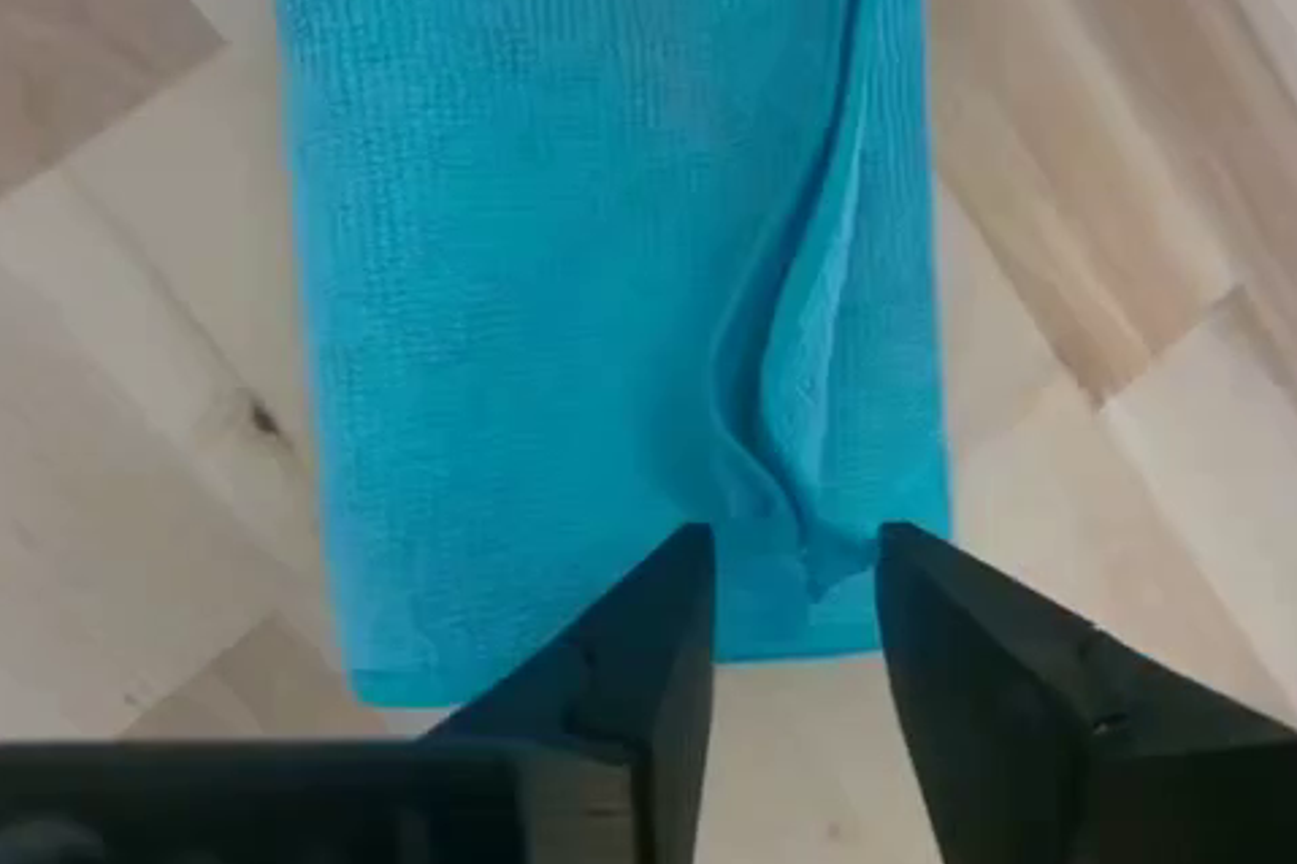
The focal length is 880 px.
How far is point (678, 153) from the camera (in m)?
0.148
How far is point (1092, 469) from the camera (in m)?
0.178
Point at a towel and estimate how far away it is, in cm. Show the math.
Position in the image: (610, 117)
Opposite edges: (303, 310), (933, 277)
Size in the image = sqrt((933 - 303)^2 + (310 - 277)^2) = 631 px
Physical size ≈ 10.9 cm
Depth = focal length * physical size / size in the image = 880 * 10.9 / 631 = 15.2 cm
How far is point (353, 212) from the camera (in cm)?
13.8
